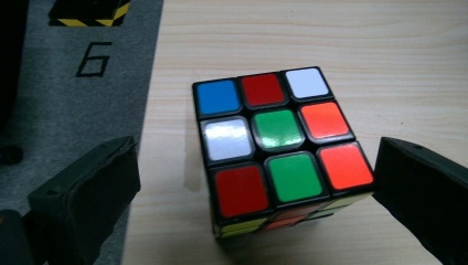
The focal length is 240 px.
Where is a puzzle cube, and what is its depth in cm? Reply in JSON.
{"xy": [288, 170], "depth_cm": 8.0}
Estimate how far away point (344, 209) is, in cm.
13.0
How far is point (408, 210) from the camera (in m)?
0.074
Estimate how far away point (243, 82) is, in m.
0.097
